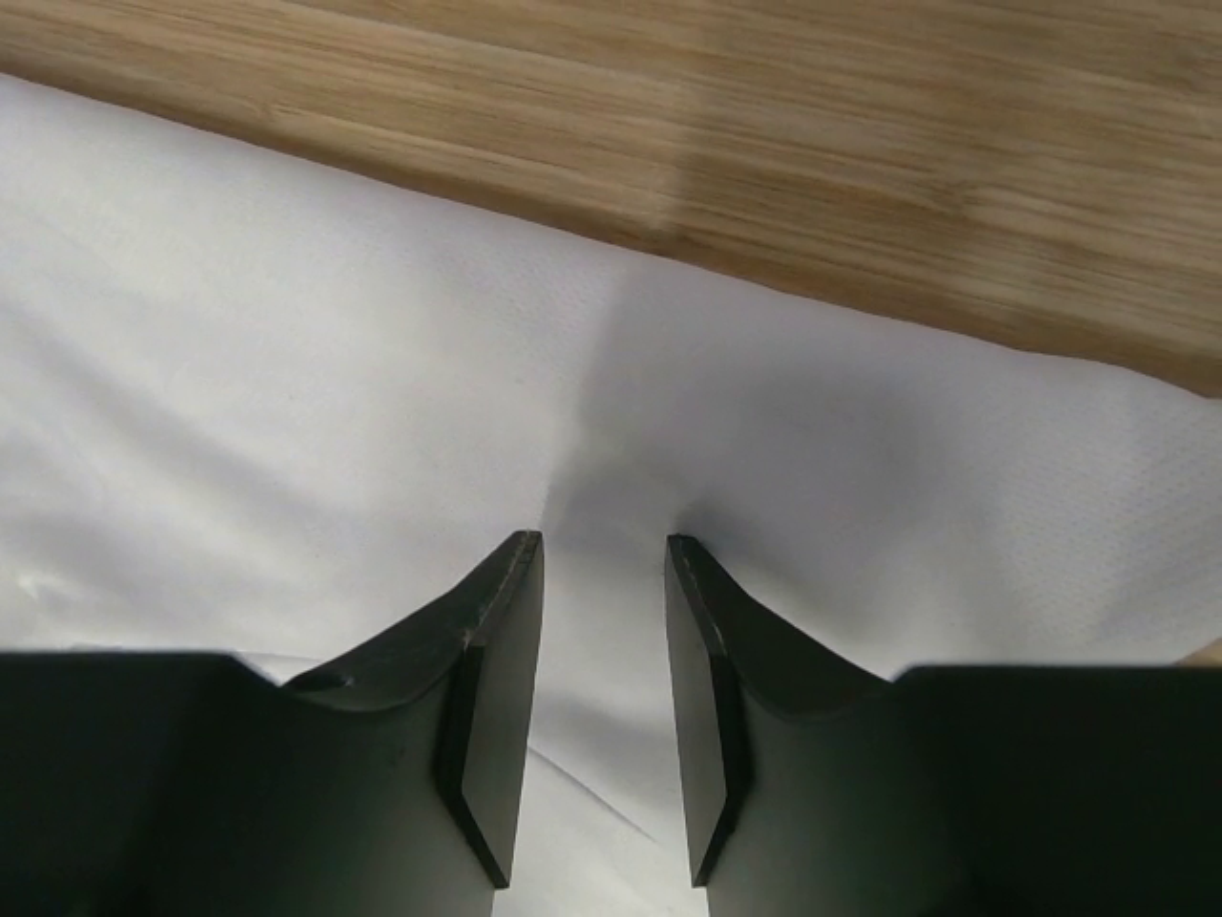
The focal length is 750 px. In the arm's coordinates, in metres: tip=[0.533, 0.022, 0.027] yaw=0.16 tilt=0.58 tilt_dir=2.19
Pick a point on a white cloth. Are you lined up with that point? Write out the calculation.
White cloth: at (294, 383)
Going straight down, the gripper lands at: (611, 530)
Offset right in the image ≈ -0.073 m
Offset up in the image ≈ 0.026 m
Image right, in the arm's axes = (cos(yaw), sin(yaw)) = (cos(0.16), sin(0.16)) = (0.987, 0.159)
Image up, in the arm's axes = (-sin(yaw), cos(yaw)) = (-0.159, 0.987)
Move = offset right × image right + offset up × image up = -0.073 × (0.987, 0.159) + 0.026 × (-0.159, 0.987) = (-0.076, 0.014) m
Target = tip + move = (0.533, 0.022) + (-0.076, 0.014) = (0.457, 0.036) m
Length of the move = √((-0.076)² + 0.014²) = 0.077 m
Lined up (within 0.02 m)? 0.077 ≥ 0.02, so no
